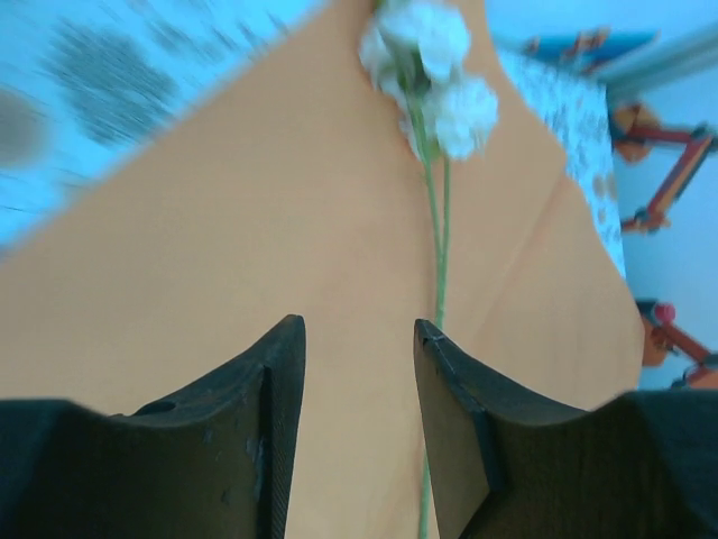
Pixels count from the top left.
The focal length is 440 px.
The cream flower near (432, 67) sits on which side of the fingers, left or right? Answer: Right
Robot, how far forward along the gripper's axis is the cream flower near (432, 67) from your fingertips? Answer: 220 millimeters
